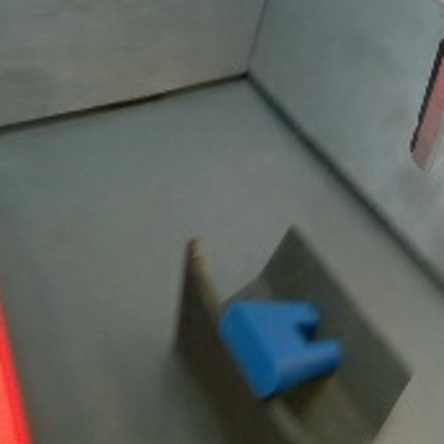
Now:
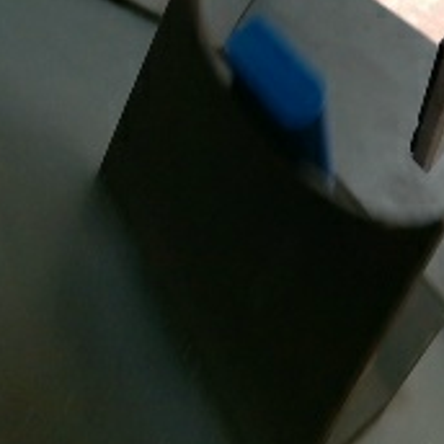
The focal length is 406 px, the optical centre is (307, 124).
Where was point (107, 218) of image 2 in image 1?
[177, 392]
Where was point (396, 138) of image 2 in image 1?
[403, 130]
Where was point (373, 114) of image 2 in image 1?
[381, 110]
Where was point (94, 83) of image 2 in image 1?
[152, 247]
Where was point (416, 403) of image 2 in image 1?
[397, 421]
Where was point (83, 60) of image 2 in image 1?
[142, 224]
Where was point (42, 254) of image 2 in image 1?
out of view
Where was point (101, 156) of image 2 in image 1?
[167, 331]
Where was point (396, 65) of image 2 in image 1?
[401, 44]
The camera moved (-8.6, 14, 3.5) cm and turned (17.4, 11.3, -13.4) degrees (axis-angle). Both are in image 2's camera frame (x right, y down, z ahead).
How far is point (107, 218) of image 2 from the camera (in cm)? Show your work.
In image 1: (177, 392)
Lens distortion: small, but non-square pixels can throw off triangulation
Depth by eye ≈ 14.9 cm
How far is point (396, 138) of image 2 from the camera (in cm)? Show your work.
In image 1: (403, 130)
Lens distortion: small
Without the rotation = (403, 130) rotated by (-17.4, -11.3, 13.4) degrees = (306, 269)
Parallax in y = 269 − 138 = 131 px
Pixels from centre = 269 − 124 = 145 px
Depth = (focal length × move down − pixels from centre × move ahead) / parallax = (406 × 14 − 145 × 3.5) / 131 = (5684 − 507.5) / 131 = 5176.5 / 131 = 39.5 cm
